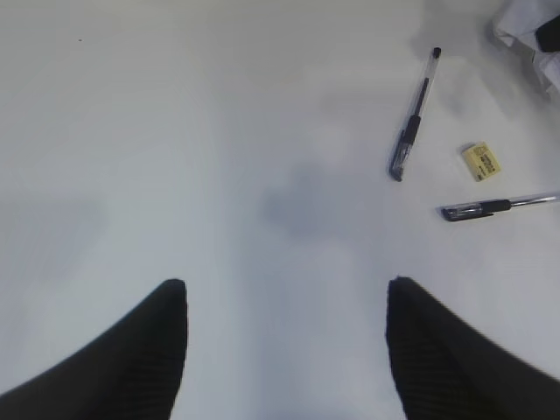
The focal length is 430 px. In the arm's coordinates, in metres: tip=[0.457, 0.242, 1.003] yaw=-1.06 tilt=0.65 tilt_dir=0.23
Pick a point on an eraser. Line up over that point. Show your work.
Eraser: pixel (481, 161)
Going straight down, the gripper lands at: (223, 306)
Error right in the image ~ 0.233 m
Error up in the image ~ 0.134 m
Image right, in the arm's axes = (cos(yaw), sin(yaw)) = (cos(-1.06), sin(-1.06)) = (0.489, -0.872)
Image up, in the arm's axes = (-sin(yaw), cos(yaw)) = (0.872, 0.489)
Move = error right * image right + error up * image up = 0.233 * (0.489, -0.872) + 0.134 * (0.872, 0.489) = (0.231, -0.138) m
Goal = tip + move = (0.457, 0.242) + (0.231, -0.138) = (0.688, 0.104) m
Length of the move = sqrt(0.231**2 + (-0.138)**2) = 0.269 m
Already lined up (within 0.02 m)? 0.269 >= 0.02, so no
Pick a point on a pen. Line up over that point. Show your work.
Pen: pixel (407, 137)
Going straight down, the gripper lands at: (223, 306)
Error right in the image ~ 0.162 m
Error up in the image ~ 0.154 m
Image right, in the arm's axes = (cos(yaw), sin(yaw)) = (cos(-1.06), sin(-1.06)) = (0.489, -0.872)
Image up, in the arm's axes = (-sin(yaw), cos(yaw)) = (0.872, 0.489)
Move = error right * image right + error up * image up = 0.162 * (0.489, -0.872) + 0.154 * (0.872, 0.489) = (0.214, -0.066) m
Goal = tip + move = (0.457, 0.242) + (0.214, -0.066) = (0.671, 0.176) m
Length of the move = sqrt(0.214**2 + (-0.066)**2) = 0.224 m
Already lined up (within 0.02 m)? 0.224 >= 0.02, so no
